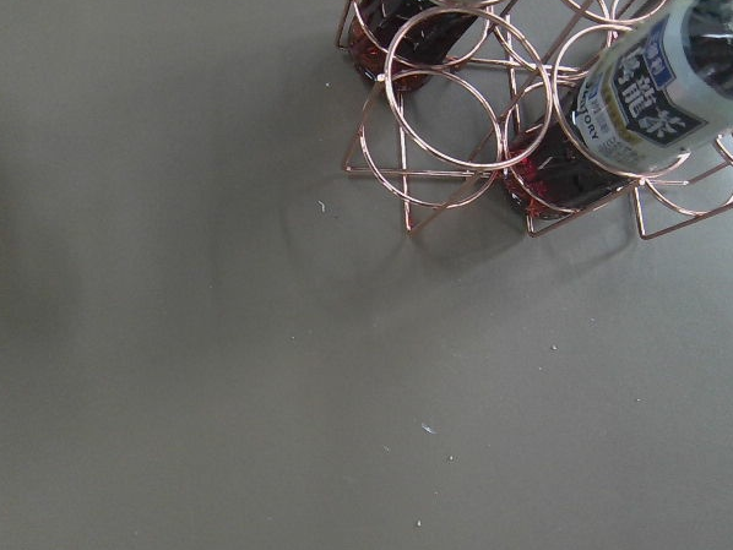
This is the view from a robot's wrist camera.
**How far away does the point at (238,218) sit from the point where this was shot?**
~358 mm.

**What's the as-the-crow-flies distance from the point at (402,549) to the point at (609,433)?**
~160 mm.

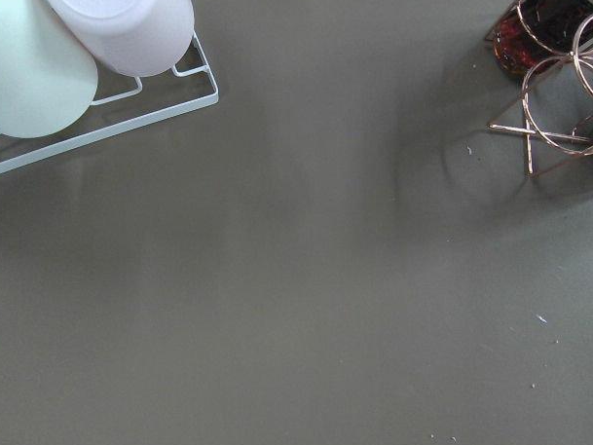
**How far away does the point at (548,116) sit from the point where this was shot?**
~428 mm.

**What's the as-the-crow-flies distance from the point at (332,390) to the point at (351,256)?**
~106 mm.

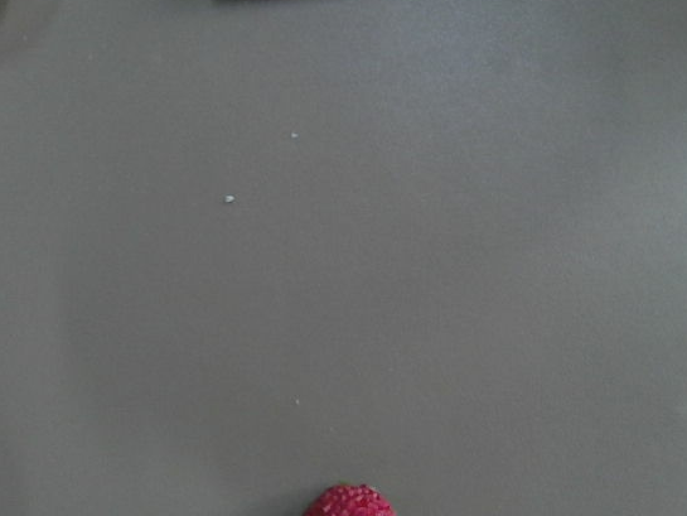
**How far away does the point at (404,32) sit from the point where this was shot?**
~207 mm.

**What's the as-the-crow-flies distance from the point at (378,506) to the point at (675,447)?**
~97 mm.

